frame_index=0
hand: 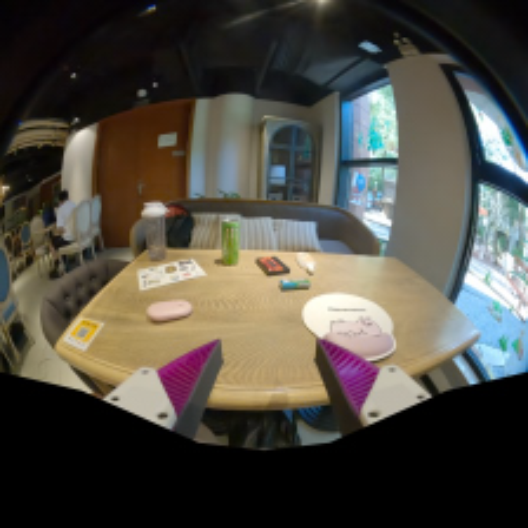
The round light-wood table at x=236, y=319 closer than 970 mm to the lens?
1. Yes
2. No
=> 1
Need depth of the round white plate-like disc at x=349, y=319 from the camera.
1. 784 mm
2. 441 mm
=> 2
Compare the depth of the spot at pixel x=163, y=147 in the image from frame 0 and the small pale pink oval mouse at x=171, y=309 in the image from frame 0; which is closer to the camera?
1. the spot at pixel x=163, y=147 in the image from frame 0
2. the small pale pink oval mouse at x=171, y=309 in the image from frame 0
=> 2
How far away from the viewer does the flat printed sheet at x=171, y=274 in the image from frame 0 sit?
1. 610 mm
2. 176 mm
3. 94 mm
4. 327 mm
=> 1
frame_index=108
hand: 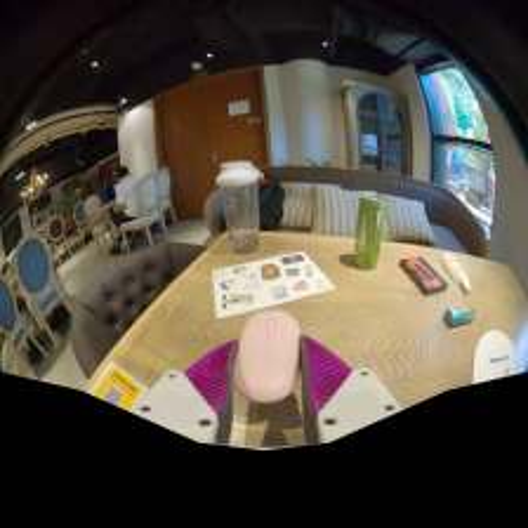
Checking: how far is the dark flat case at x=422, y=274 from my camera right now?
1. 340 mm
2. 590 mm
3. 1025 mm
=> 1
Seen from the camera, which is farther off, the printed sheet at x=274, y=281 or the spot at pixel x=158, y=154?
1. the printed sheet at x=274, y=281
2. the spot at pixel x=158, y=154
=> 2
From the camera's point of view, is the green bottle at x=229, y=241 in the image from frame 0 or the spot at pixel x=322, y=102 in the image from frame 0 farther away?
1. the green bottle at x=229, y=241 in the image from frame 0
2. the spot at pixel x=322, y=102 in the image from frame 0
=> 2
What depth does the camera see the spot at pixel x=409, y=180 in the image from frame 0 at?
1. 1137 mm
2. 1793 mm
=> 1
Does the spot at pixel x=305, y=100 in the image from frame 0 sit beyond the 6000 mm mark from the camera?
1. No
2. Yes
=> 1
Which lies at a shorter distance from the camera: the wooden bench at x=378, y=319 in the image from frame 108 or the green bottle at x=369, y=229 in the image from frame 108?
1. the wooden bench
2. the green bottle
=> 1
